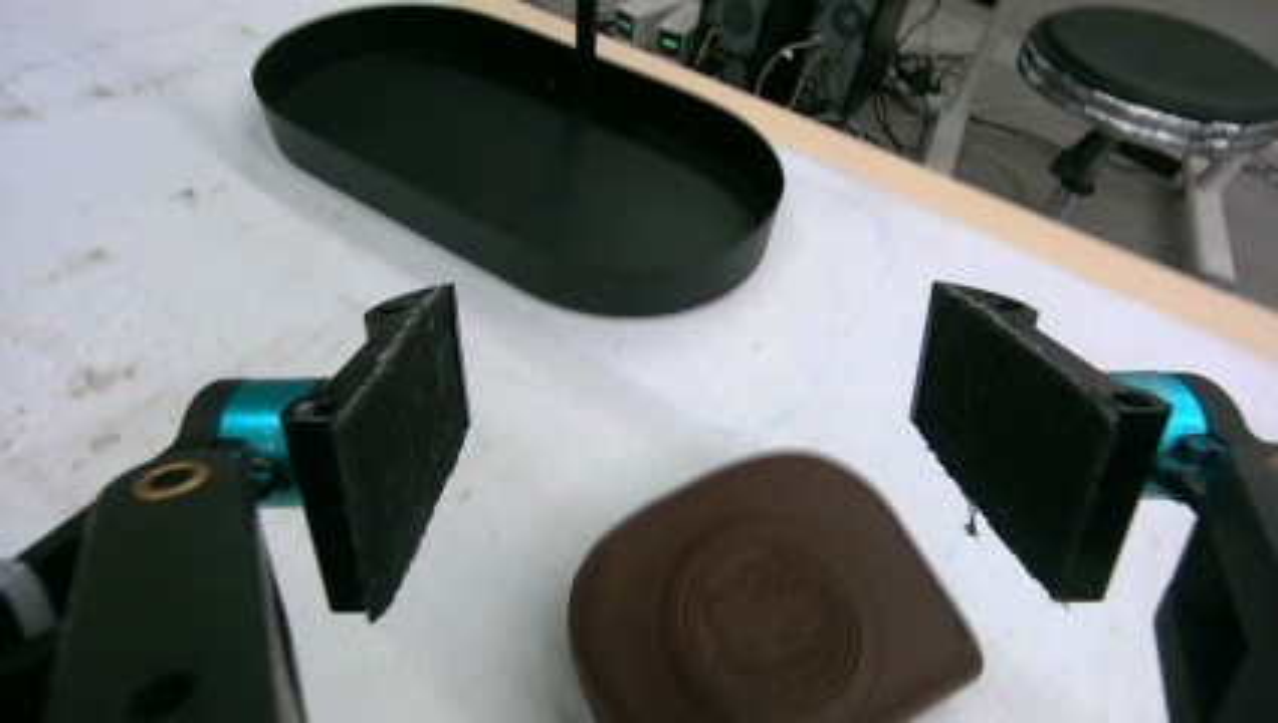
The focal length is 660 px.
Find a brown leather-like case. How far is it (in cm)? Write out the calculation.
Position in the image: (761, 610)
Edge pixels: (574, 588), (941, 588)
Size in the image = 941 - 574 = 367 px
Physical size ≈ 10.4 cm
Distance = focal length · physical size / size in the image = 660 · 10.4 / 367 = 18.7 cm
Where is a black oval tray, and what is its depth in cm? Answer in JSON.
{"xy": [592, 182], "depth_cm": 34.5}
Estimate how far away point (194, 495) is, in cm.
6.4
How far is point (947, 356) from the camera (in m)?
0.105
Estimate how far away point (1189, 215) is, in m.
1.456
